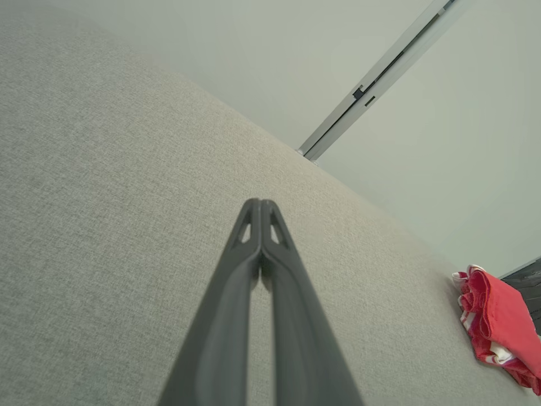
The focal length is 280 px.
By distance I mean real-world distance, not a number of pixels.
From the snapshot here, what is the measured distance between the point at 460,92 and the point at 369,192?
1.286 feet

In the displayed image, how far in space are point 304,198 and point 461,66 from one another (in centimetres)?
67.1

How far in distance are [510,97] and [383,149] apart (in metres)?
0.359

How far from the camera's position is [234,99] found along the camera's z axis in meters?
0.796

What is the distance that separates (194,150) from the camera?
307mm

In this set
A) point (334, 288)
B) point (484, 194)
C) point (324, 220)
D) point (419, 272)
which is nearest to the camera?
point (334, 288)

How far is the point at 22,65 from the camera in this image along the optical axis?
0.770 ft

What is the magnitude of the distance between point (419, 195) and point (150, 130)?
3.186 feet

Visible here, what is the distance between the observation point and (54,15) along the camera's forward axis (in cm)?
33.1

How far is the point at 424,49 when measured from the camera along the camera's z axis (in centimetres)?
71.2

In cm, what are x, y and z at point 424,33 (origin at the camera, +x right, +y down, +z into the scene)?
(39.1, -43.2, 69.5)

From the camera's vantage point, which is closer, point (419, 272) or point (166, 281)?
point (166, 281)

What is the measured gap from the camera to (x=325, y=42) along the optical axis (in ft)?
2.308

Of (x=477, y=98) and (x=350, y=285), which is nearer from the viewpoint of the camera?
(x=350, y=285)

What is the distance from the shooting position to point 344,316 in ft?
0.969

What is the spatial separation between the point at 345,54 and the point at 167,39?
18.67 inches

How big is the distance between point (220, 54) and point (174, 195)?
2.024 feet

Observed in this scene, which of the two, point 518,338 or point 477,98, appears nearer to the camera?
point 518,338

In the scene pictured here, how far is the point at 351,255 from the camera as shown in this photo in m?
0.376

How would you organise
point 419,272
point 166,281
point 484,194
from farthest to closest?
point 484,194
point 419,272
point 166,281

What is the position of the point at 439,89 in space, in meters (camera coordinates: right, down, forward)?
(0.471, -0.315, 0.773)

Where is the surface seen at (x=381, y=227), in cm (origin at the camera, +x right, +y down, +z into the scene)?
(20.4, 4.5, 52.0)

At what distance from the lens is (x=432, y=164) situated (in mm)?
920
